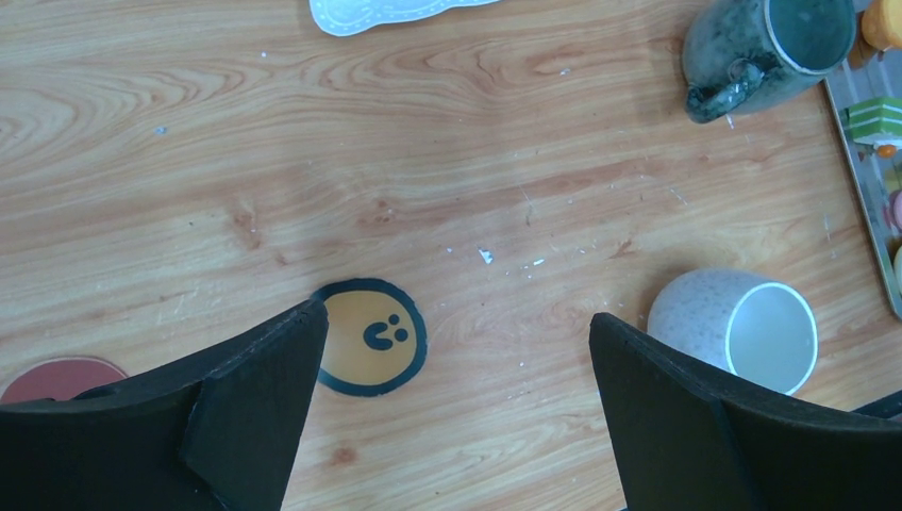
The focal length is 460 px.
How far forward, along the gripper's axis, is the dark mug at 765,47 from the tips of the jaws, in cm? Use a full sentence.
Only counting the approach direction, the dark mug at 765,47 is forward of the fingertip plane by 22.9 cm.
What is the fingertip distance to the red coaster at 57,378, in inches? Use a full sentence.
The gap from the gripper tips to the red coaster at 57,378 is around 11.1 in.
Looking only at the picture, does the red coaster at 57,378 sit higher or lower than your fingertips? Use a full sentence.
In the picture, the red coaster at 57,378 appears lower than the fingertips.
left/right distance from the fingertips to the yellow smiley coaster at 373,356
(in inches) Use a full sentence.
Centering the tool tip on the yellow smiley coaster at 373,356 calls for a sideways translation of 2.4 in left.
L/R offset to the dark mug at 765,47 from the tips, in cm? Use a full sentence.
Compared with the fingertips, the dark mug at 765,47 sits off to the side by 20.3 cm right.
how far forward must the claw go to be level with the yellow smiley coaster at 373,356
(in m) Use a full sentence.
The forward distance from the fingertips along the tool axis to the yellow smiley coaster at 373,356 is 0.073 m.
